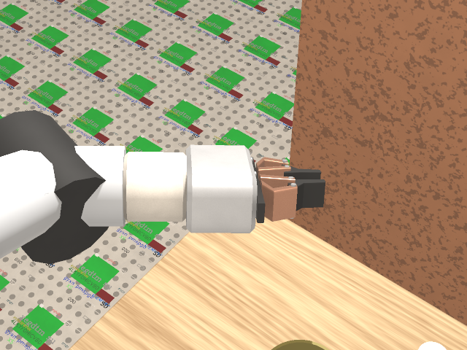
1. What's the as-the-crow-flies distance from point (412, 22) to point (162, 208)?
Options: 60.9 cm | 38.1 cm
38.1 cm
2. What's the as-the-crow-flies distance from point (97, 157) to point (244, 125)?
Options: 178.5 cm | 280.1 cm | 439.4 cm | 689.3 cm
178.5 cm
3. What's the as-the-crow-flies distance from point (44, 258) to point (28, 202)?
Options: 10.3 cm | 5.6 cm
10.3 cm
4. Camera distance of point (97, 157)?
Options: 48.0 cm | 67.5 cm | 95.0 cm | 133.6 cm
67.5 cm
